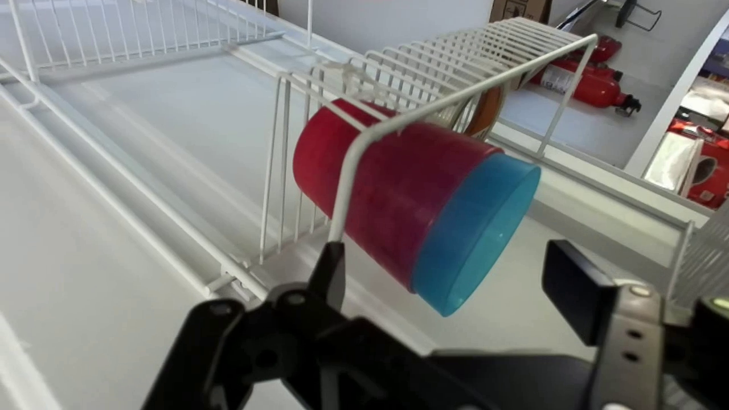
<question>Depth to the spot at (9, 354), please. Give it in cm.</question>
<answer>19.0 cm</answer>
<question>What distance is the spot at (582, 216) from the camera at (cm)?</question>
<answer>35.4 cm</answer>
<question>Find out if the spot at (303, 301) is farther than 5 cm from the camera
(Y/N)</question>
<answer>Y</answer>
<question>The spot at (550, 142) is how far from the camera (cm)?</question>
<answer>41.8 cm</answer>
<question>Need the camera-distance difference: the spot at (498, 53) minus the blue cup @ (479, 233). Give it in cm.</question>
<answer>9.4 cm</answer>
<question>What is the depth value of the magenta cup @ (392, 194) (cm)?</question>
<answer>17.7 cm</answer>
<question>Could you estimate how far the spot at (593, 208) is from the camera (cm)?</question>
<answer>36.4 cm</answer>
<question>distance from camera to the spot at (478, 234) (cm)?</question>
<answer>16.2 cm</answer>
